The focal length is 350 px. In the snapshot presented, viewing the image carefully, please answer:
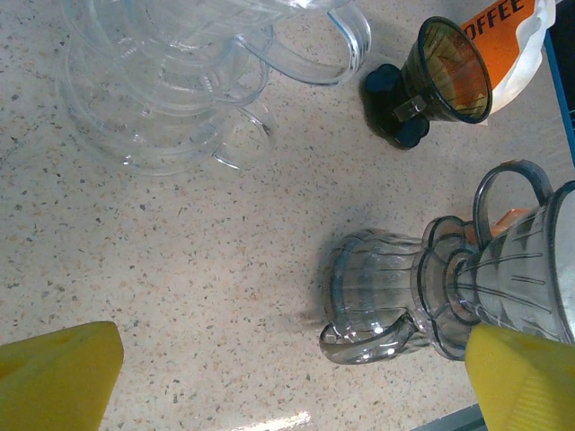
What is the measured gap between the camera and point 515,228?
0.177 m

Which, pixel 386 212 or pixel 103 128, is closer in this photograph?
pixel 103 128

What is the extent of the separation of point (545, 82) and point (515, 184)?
284 millimetres

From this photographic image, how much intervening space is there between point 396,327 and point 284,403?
0.105m

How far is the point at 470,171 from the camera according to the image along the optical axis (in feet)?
1.460

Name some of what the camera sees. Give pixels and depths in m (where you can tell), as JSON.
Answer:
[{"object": "clear vessel", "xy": [171, 81]}, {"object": "grey dripper", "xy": [486, 270], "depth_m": 0.188}]

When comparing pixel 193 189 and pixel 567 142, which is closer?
pixel 193 189

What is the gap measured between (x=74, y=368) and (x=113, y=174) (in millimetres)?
177

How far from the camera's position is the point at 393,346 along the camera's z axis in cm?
21.4

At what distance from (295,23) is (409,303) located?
0.282 m

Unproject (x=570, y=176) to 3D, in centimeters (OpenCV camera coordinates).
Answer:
(49.3, -6.7, 60.4)

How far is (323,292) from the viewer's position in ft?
0.905

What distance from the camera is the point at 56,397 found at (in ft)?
0.230

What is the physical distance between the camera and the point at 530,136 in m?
0.556

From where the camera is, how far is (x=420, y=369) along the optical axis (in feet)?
1.080

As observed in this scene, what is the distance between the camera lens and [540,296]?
15.0 centimetres

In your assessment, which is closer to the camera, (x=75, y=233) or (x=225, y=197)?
(x=75, y=233)

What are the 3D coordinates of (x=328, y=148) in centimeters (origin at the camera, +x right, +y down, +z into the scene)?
(3.8, -6.2, 32.9)
